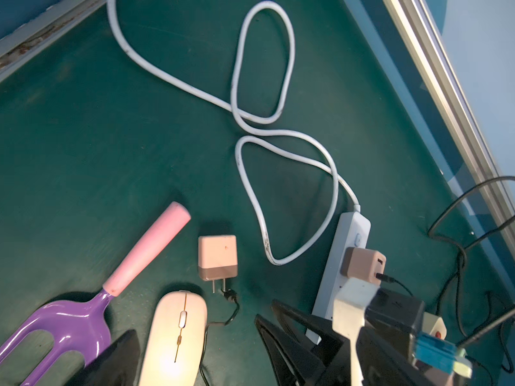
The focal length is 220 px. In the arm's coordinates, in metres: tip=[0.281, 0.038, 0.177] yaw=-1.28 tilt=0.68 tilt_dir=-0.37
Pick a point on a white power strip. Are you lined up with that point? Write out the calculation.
White power strip: pixel (353, 225)
Going straight down, the gripper lands at: (182, 265)
Error right in the picture ≈ 0.238 m
Error up in the picture ≈ 0.039 m
Picture right, in the arm's axes = (cos(yaw), sin(yaw)) = (cos(-1.28), sin(-1.28)) = (0.287, -0.958)
Picture up, in the arm's axes = (-sin(yaw), cos(yaw)) = (0.958, 0.287)
Move = error right * picture right + error up * picture up = 0.238 * (0.287, -0.958) + 0.039 * (0.958, 0.287) = (0.106, -0.217) m
Target = tip + move = (0.281, 0.038) + (0.106, -0.217) = (0.387, -0.179) m
Distance to move = sqrt(0.106^2 + (-0.217)^2) = 0.242 m
Lined up (within 0.02 m)? 0.242 >= 0.02, so no
